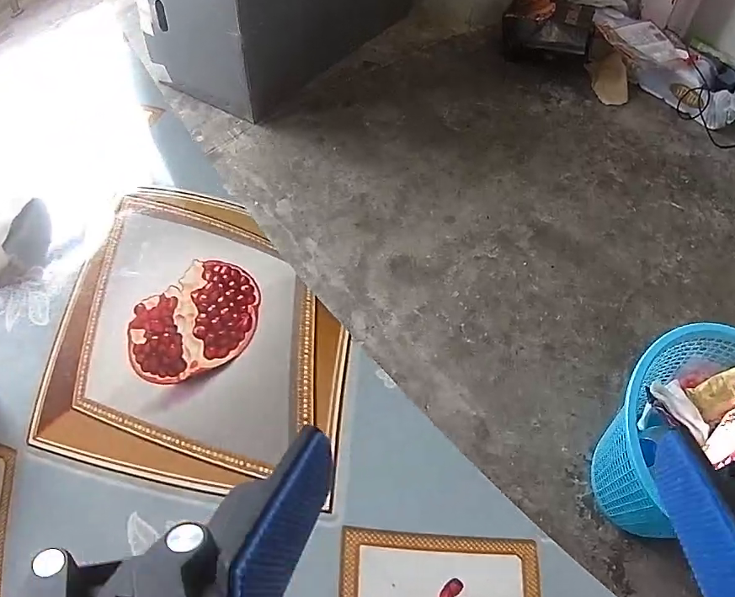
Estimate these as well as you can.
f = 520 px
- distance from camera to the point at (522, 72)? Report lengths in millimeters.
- 1050 millimeters
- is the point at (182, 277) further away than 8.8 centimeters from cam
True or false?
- True
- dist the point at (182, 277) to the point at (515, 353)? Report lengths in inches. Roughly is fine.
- 22 inches
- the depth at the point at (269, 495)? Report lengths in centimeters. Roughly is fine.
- 9 centimeters
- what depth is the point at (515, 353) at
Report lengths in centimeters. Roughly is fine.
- 70 centimeters
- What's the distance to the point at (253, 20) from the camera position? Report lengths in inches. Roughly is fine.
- 31 inches
